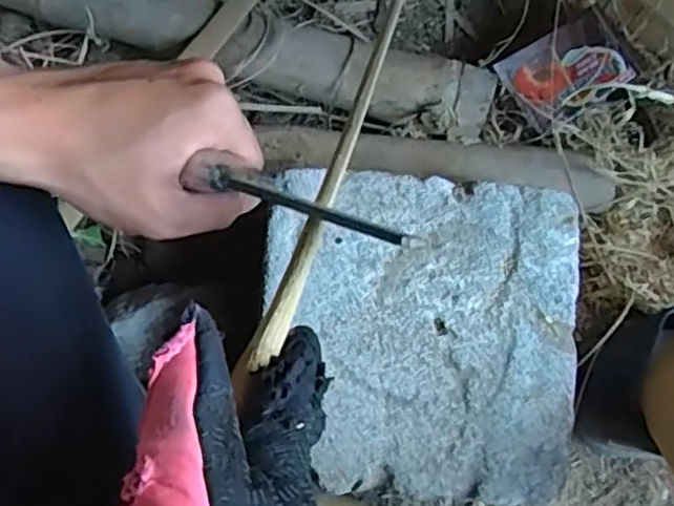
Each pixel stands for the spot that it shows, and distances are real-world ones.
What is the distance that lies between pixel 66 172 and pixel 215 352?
0.13m

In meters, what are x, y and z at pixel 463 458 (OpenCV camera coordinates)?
(0.074, 0.121, 0.404)

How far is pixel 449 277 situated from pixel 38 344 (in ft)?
0.76

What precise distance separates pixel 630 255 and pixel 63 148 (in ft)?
1.22

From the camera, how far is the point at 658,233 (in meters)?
0.49

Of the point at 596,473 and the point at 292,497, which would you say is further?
the point at 596,473

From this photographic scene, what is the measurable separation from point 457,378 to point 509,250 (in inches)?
3.31

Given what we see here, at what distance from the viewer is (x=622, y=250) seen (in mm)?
480

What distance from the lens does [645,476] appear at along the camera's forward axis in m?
0.49

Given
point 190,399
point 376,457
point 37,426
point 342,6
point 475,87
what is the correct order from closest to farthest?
1. point 190,399
2. point 37,426
3. point 376,457
4. point 475,87
5. point 342,6

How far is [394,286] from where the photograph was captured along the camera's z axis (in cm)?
41.0

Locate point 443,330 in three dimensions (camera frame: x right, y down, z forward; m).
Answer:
(0.064, 0.046, 0.411)

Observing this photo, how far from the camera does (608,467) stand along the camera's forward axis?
1.620 ft

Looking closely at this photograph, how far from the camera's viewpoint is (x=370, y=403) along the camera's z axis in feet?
1.31

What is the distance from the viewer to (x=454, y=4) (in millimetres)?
578

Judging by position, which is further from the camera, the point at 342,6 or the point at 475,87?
the point at 342,6

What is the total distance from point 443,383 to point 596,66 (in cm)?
26.6

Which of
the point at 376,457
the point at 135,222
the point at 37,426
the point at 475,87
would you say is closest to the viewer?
the point at 37,426

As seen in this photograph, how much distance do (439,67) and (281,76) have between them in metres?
0.11

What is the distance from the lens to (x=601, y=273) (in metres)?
0.49

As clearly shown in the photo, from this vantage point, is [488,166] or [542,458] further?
[488,166]

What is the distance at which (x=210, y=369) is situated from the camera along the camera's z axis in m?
0.22

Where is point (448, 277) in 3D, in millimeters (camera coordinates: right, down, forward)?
(67, 15, 415)
